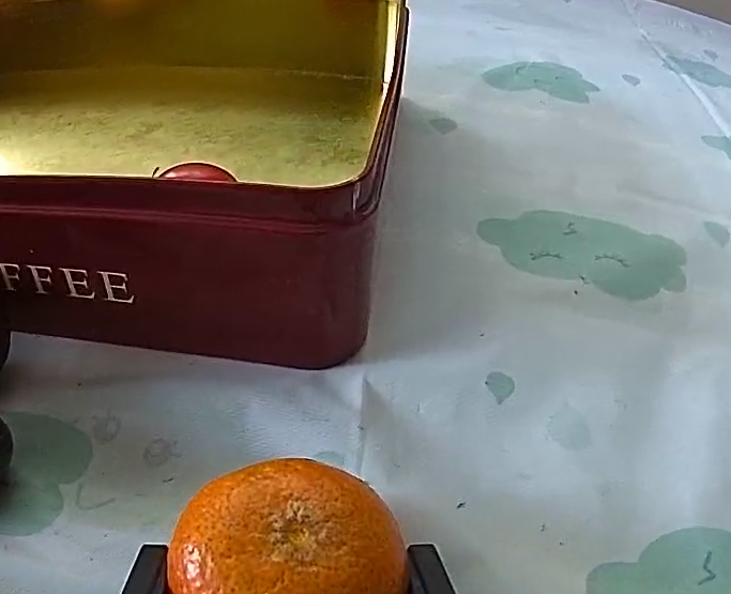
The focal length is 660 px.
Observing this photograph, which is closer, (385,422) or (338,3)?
(385,422)

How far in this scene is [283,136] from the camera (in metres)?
0.249

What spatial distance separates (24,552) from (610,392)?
14.8cm

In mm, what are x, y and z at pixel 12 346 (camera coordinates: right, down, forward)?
(-96, 11, 161)

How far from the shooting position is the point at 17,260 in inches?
5.79

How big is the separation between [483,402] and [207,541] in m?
0.083

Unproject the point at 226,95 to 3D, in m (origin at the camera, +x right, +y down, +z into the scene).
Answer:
(-0.058, -0.089, 0.274)

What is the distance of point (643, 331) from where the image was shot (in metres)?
0.184

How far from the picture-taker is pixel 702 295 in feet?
0.657

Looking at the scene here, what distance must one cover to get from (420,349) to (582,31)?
325mm

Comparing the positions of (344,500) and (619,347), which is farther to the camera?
(619,347)

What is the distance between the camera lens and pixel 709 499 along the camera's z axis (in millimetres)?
142

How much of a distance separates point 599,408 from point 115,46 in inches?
10.47

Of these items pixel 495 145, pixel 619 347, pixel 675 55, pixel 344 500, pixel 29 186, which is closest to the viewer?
pixel 344 500

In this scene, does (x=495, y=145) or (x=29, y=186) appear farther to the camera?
(x=495, y=145)

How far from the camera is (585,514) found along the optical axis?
137 mm

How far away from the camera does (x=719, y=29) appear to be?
462mm

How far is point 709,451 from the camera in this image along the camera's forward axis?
0.504 ft

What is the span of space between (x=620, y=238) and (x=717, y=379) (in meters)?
0.064

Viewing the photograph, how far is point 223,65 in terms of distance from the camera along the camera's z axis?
292 mm

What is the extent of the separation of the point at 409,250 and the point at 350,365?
0.168 feet

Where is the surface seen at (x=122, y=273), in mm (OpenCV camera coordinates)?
(-56, -7, 147)

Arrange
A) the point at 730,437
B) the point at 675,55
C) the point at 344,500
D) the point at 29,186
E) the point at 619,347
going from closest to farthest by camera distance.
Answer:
the point at 344,500 → the point at 29,186 → the point at 730,437 → the point at 619,347 → the point at 675,55
